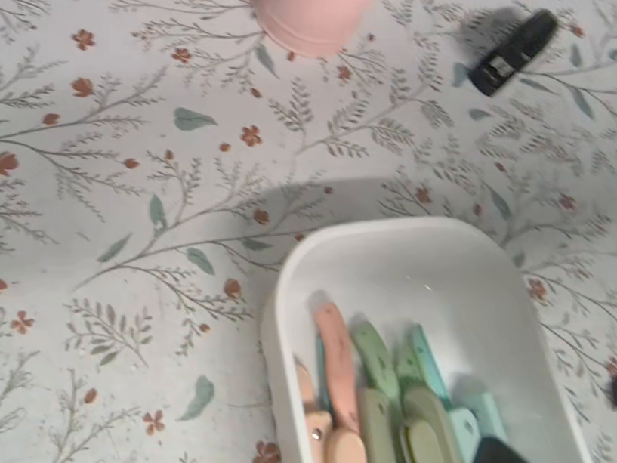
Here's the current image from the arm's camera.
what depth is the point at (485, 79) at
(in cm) about 47.5 cm
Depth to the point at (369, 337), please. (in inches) about 13.6 in
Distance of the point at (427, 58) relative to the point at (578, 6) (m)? about 0.225 m
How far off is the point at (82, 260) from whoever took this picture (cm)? about 29.8 cm
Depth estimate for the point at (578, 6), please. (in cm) about 58.2 cm
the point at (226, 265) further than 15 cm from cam yep
